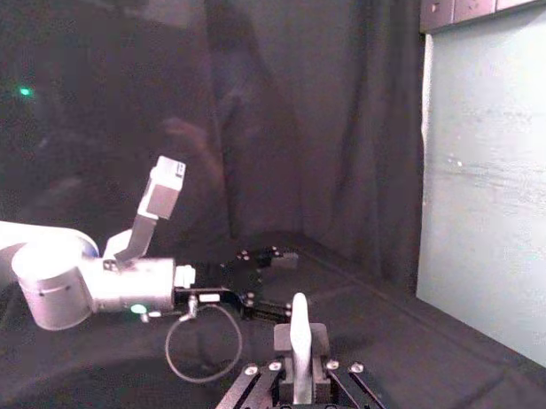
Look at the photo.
The z-distance from the camera to the spot at pixel [97, 189] is 30.1 in.
The camera is separated from the handle @ [299, 331] by 5.7 in.
From the camera's viewpoint, the closer of the spot at pixel [450, 90] and the spot at pixel [280, 358] is the spot at pixel [280, 358].
The Euclidean distance from the handle @ [299, 331] to the spot at pixel [513, 277] measures 30.3 in.
The camera is separated from the spot at pixel [40, 385] by 16.3 in.
